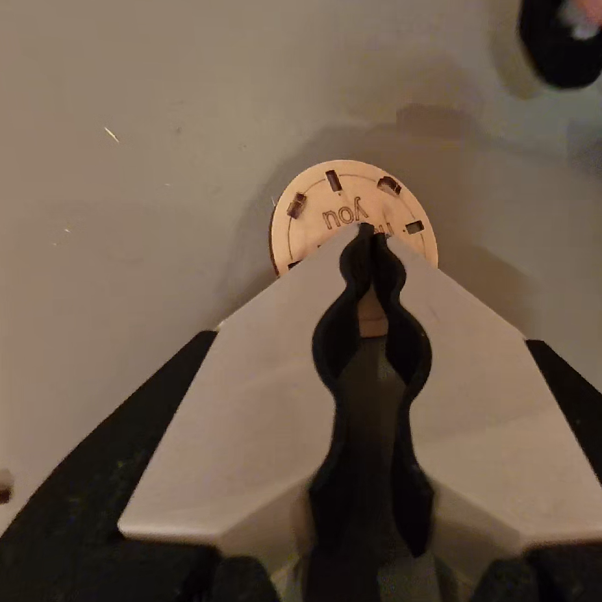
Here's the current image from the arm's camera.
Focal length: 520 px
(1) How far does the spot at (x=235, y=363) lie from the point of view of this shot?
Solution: approx. 9.3 centimetres
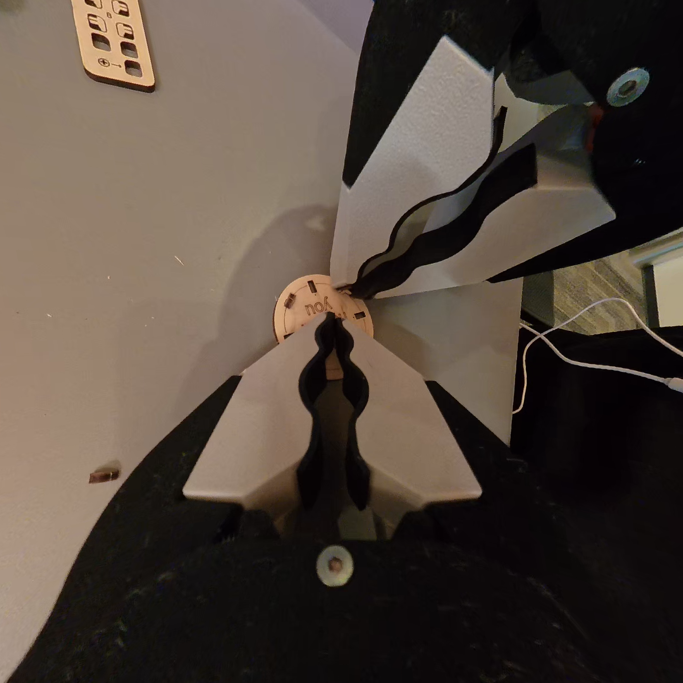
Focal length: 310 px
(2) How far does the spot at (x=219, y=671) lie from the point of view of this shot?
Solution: approx. 3.8 centimetres
